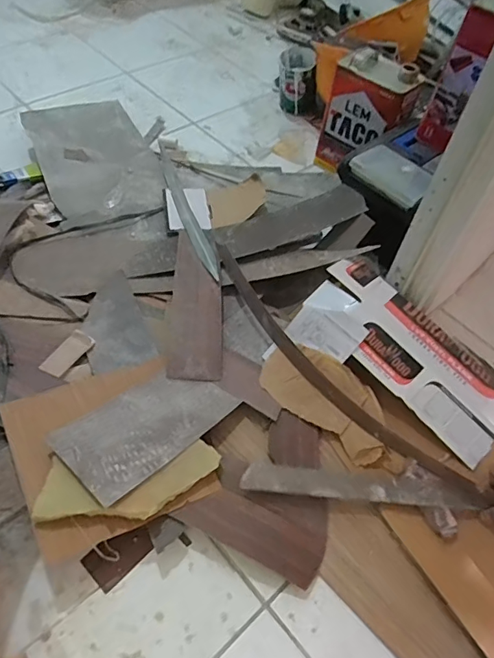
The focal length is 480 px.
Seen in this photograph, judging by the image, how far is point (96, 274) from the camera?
0.896m

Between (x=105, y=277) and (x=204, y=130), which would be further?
(x=204, y=130)

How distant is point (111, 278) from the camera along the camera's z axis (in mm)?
889

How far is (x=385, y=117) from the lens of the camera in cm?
101.0

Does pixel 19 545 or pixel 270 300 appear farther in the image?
pixel 270 300

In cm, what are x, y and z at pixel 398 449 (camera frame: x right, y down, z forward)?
(21.7, 17.4, 69.3)

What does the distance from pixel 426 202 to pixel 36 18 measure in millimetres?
1493

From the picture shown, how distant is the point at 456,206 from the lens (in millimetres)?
721

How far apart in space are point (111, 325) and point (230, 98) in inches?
35.41

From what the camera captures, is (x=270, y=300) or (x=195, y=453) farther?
(x=270, y=300)

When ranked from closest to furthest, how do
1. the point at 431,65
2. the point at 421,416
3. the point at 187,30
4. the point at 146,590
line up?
the point at 146,590, the point at 421,416, the point at 431,65, the point at 187,30

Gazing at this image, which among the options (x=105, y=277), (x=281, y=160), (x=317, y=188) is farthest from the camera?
(x=281, y=160)

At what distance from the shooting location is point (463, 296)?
1.005 m

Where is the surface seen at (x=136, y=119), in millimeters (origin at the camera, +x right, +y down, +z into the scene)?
(-287, -545, 1254)

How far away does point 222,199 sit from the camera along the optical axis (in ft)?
3.449

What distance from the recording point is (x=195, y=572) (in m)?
0.630

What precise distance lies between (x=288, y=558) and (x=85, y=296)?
0.540 m

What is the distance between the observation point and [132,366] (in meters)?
0.771

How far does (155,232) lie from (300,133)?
49.7 cm

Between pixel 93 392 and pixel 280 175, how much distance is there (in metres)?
0.692

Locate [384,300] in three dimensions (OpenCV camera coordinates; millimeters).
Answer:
(227, -47, 800)

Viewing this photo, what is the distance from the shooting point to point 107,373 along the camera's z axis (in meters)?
0.757

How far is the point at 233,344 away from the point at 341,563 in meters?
0.371
